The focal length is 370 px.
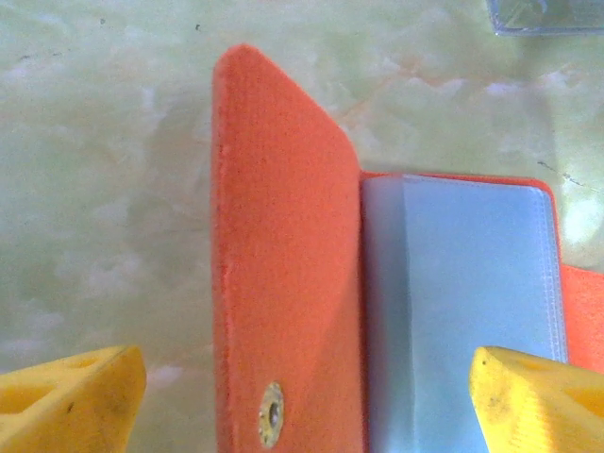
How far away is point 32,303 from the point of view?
100 mm

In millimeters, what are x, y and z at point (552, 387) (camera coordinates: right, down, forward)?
(47, 30, 68)

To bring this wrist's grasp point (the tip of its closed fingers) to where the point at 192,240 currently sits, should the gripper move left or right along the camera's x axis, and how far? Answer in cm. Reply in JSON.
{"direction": "left", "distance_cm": 3.3}

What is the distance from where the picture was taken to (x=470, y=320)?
0.353 feet

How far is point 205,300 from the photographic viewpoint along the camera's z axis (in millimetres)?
108

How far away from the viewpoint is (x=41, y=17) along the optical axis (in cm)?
11.1

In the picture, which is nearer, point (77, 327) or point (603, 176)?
point (77, 327)

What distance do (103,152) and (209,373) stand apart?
71mm

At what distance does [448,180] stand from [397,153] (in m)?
0.020

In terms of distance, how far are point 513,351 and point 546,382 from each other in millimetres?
17

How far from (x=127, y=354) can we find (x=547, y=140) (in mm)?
154

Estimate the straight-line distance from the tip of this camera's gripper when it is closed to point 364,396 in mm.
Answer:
22

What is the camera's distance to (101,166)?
0.354 feet

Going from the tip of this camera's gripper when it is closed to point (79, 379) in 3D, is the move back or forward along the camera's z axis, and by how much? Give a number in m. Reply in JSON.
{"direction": "back", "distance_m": 0.025}

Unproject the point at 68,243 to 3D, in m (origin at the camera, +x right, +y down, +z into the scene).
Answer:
(-0.066, 0.005, 0.103)

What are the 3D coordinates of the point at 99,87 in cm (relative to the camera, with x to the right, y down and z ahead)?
(-6.1, -4.2, 11.1)

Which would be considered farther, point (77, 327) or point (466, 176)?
point (466, 176)

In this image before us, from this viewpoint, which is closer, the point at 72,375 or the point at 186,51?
the point at 72,375

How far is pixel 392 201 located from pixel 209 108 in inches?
2.48

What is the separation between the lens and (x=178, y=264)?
0.353ft

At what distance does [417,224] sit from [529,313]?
1.86 inches

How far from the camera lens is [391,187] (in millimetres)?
109

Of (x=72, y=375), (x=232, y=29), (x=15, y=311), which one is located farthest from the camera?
(x=232, y=29)

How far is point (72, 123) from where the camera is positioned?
10.8 centimetres

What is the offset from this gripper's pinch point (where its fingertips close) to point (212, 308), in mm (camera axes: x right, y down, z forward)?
(-27, -6, 13)

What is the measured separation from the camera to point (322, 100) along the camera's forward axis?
123 mm

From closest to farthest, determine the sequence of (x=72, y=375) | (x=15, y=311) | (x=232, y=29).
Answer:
1. (x=72, y=375)
2. (x=15, y=311)
3. (x=232, y=29)
